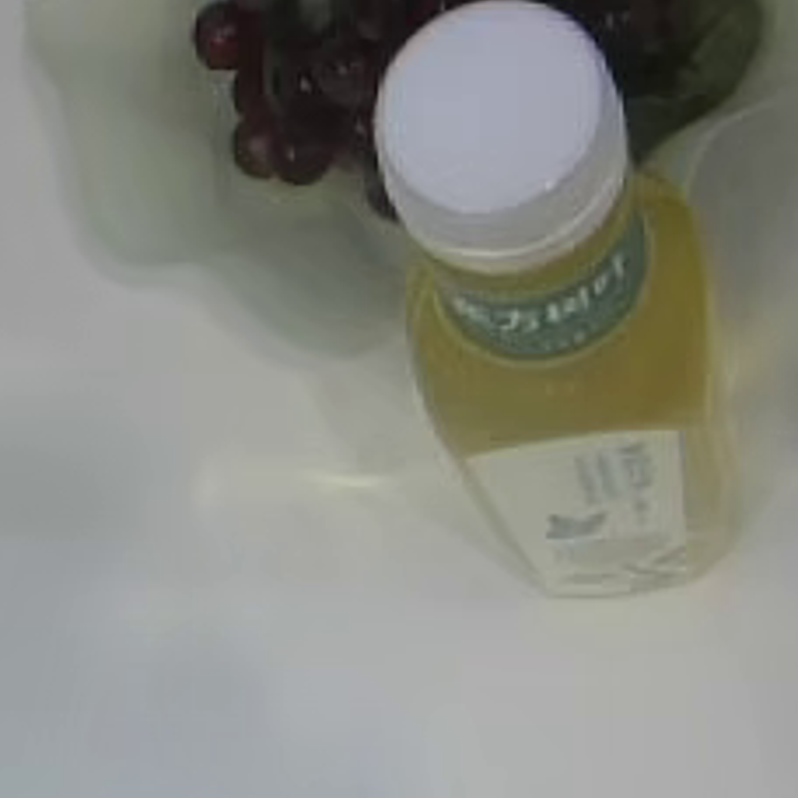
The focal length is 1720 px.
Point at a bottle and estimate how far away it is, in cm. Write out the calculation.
Pixel: (554, 323)
Opposite edges: (410, 321), (703, 272)
Size in the image = sqrt((703 - 410)^2 + (321 - 272)^2) = 297 px
Physical size: about 5.8 cm
Depth = focal length * physical size / size in the image = 1720 * 5.8 / 297 = 33.6 cm
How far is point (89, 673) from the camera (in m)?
0.499
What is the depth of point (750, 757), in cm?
44.7
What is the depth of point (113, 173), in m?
0.480
